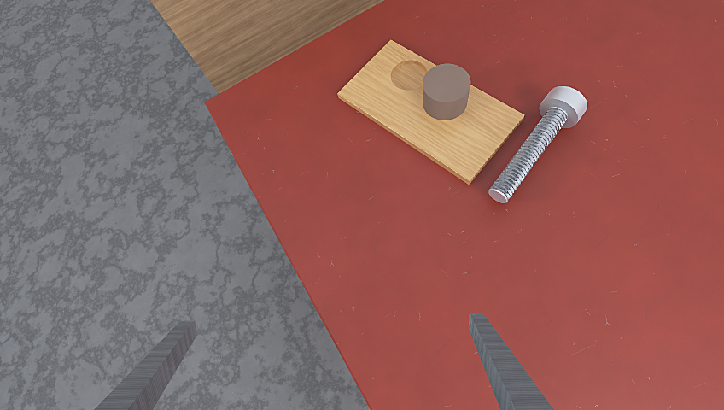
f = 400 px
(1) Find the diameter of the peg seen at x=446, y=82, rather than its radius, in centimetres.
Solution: 4.6 cm
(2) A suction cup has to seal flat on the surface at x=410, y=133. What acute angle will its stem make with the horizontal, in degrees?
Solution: 90 deg
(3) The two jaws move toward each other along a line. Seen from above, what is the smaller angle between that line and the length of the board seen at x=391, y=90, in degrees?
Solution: 43 deg
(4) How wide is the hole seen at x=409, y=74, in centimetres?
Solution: 4.1 cm
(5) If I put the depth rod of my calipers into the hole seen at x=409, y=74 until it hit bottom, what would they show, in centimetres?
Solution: 0.5 cm
